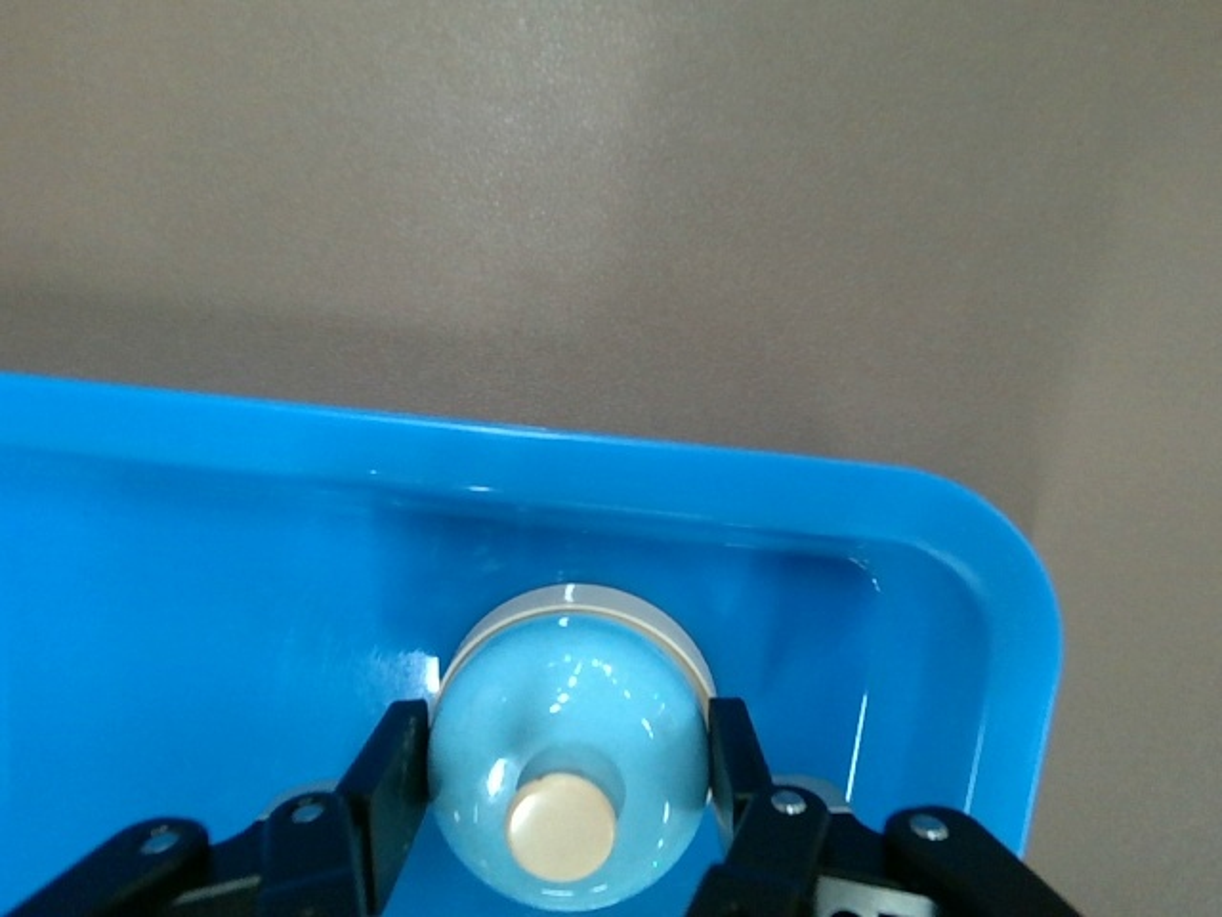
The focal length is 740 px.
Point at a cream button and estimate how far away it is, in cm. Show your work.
Pixel: (562, 820)
Endpoints: (506, 827), (615, 827)
Span in pixels = 615 - 506 = 109 px
Actual span ≈ 1.9 cm
Depth = focal length · actual span / span in pixels = 740 · 1.9 / 109 = 12.9 cm
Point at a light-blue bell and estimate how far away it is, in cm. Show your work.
Pixel: (569, 736)
Endpoints: (430, 739), (706, 755)
Span in pixels = √((706 - 430)² + (755 - 739)²) = 276 px
Actual span ≈ 5.3 cm
Depth = focal length · actual span / span in pixels = 740 · 5.3 / 276 = 14.2 cm
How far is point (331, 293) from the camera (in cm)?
16.4
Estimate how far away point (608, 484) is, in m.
0.136
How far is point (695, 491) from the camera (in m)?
0.135
